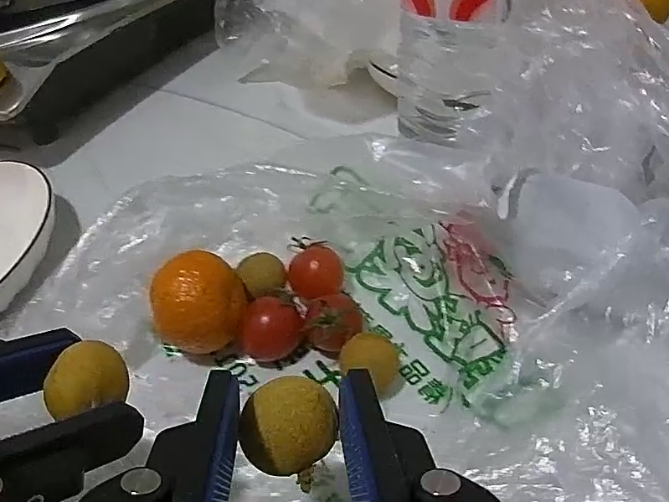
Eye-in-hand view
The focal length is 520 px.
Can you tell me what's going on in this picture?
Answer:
Dark gripper jaws hold small round yellowish-brown fruits above a clear printed plastic bag, where more fruit is lying on a white surface.
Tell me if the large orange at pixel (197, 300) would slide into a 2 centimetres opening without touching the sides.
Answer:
no
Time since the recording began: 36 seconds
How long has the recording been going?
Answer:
It has been going for 36 seconds.
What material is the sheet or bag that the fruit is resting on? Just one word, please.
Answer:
Plastic
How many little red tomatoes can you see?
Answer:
Three tomatoes
